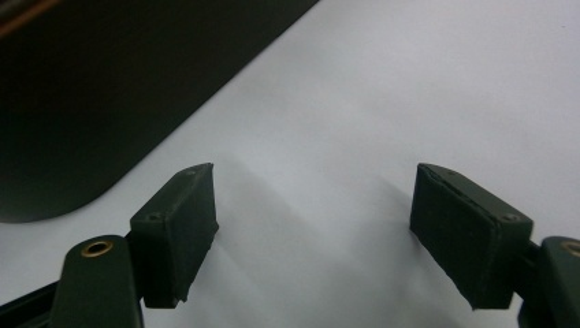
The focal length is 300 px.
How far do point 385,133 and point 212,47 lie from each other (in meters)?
0.078

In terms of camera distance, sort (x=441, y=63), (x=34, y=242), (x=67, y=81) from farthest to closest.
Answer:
(x=441, y=63) → (x=34, y=242) → (x=67, y=81)

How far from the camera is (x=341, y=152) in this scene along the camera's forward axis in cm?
12.0

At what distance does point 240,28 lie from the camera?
0.123 m

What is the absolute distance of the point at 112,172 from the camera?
0.375ft

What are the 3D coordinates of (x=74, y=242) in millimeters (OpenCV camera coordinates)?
(-77, 28, 106)

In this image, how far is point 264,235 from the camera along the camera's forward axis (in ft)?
0.354

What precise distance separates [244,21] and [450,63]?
0.095 m

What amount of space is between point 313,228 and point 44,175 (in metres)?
0.091

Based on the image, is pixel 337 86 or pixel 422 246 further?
pixel 337 86

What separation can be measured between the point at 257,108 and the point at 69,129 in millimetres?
69

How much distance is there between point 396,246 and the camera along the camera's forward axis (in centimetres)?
10.2

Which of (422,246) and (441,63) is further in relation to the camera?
(441,63)

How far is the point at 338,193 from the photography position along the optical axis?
113mm

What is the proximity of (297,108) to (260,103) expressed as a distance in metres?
0.017

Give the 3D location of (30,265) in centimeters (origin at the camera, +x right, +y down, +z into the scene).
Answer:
(-8.8, 3.4, 10.0)

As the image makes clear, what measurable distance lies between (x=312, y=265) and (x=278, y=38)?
0.108m

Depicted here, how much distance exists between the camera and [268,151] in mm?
122

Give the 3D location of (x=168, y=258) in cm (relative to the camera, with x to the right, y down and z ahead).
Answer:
(-2.6, 2.0, 6.3)

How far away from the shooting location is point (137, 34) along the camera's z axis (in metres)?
0.091

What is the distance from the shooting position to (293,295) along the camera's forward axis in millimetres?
99

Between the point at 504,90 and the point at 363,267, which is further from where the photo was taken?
the point at 504,90

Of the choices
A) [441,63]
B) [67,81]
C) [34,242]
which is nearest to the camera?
[67,81]
